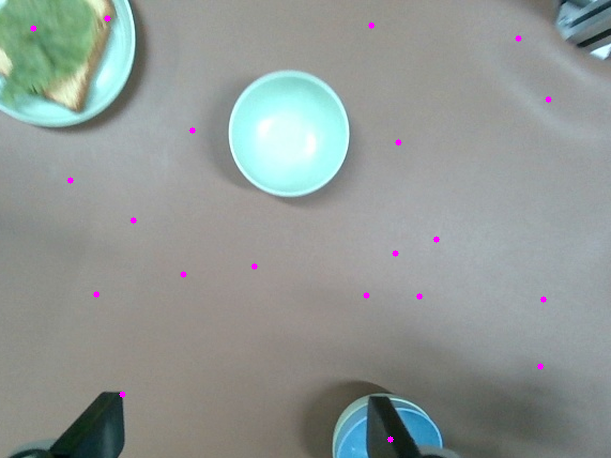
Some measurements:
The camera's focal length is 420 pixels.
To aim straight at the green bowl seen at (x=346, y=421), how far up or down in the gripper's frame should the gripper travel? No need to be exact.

166 millimetres down relative to the gripper axis.

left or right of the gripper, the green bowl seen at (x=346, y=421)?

Right for the green bowl seen at (x=346, y=421).

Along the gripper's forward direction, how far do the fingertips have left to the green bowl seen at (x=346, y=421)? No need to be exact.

The green bowl seen at (x=346, y=421) is 336 millimetres ahead.

